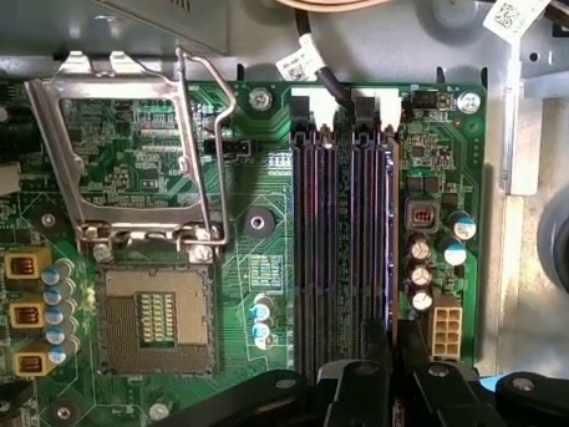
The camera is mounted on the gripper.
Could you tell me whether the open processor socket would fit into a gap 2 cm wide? No.
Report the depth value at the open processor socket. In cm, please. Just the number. 17.9
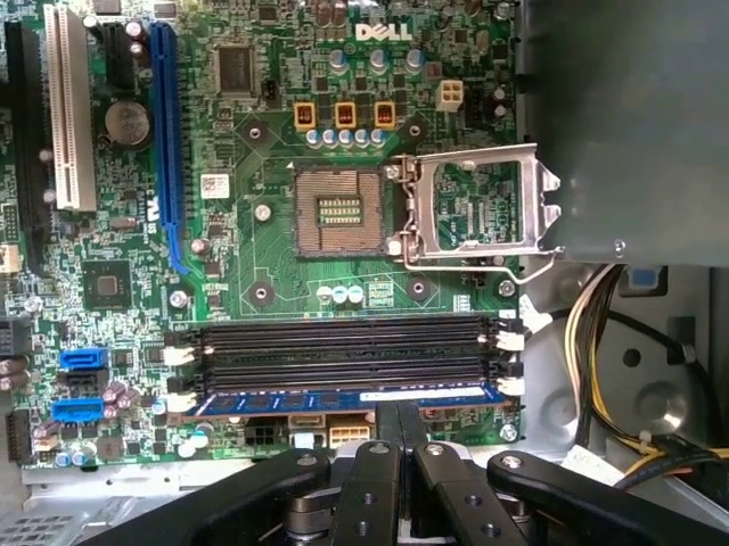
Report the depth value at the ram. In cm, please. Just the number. 19.5
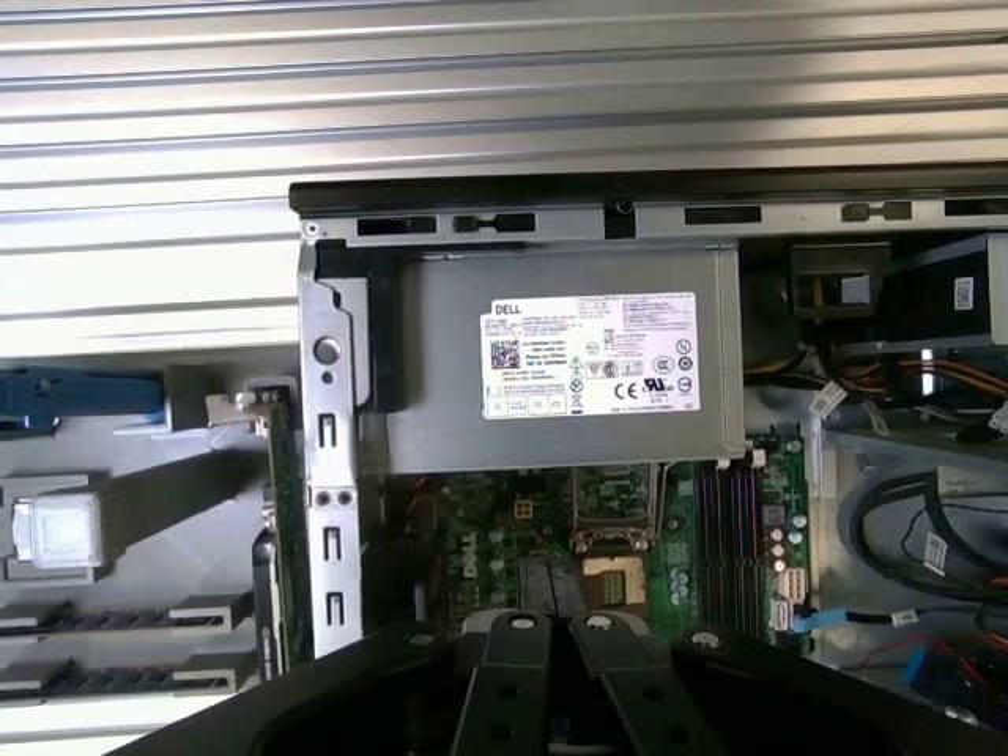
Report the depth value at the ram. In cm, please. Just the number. 36.5
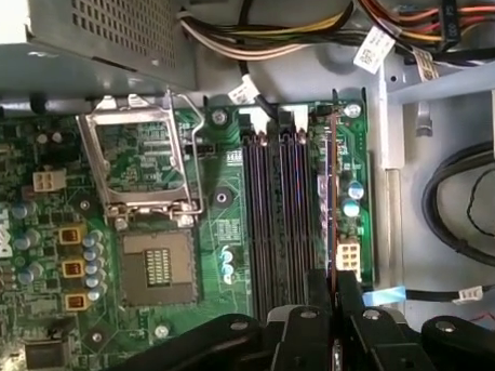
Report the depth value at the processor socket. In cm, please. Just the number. 23.3
